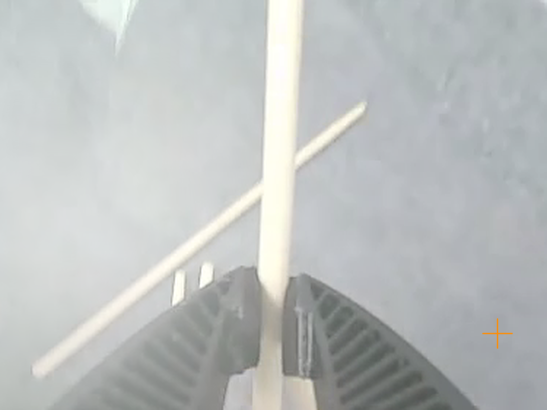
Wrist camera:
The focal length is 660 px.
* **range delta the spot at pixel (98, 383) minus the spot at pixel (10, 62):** -8.7 in
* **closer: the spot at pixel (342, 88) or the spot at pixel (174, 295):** the spot at pixel (174, 295)
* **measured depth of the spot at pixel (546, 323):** 13.0 in
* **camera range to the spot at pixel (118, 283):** 11.8 in
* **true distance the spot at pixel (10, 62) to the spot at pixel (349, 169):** 6.7 in
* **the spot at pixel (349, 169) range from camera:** 13.2 in
